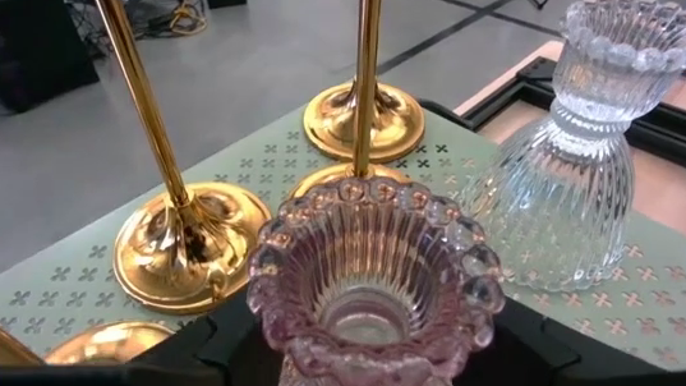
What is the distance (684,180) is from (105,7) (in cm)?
51.7

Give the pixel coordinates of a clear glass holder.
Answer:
(581, 168)

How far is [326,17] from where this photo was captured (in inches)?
107.20

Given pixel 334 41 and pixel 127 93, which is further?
pixel 334 41

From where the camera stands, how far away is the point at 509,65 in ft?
7.661

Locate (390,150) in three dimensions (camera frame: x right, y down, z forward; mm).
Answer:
(24, -22, 213)

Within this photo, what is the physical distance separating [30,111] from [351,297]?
249.9 cm

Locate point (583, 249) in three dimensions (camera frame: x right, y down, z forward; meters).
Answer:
(0.089, 0.021, 0.157)

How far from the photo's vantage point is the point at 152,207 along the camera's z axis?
6.87 inches

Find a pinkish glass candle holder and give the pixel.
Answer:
(373, 297)

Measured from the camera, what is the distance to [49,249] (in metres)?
0.173

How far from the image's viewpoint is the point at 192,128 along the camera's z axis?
6.244 feet

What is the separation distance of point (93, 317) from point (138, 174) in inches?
67.42

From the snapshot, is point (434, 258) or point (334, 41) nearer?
point (434, 258)

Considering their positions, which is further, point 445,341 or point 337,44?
point 337,44

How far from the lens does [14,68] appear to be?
73.45 inches

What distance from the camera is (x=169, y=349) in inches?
2.40

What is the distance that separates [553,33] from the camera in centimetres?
258.1

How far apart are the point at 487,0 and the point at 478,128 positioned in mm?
2860
